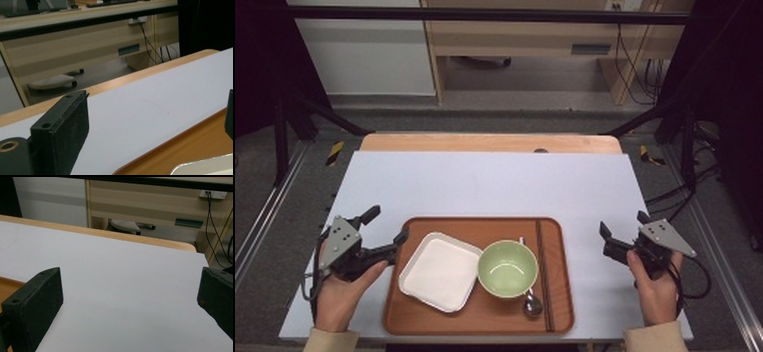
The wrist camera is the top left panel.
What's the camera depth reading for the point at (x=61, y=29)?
41.5in.

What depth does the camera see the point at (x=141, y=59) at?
77.1in.

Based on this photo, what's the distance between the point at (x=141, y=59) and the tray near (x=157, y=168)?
70.0in.

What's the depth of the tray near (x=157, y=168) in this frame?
9.5in.

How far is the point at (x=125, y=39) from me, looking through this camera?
61.4in.

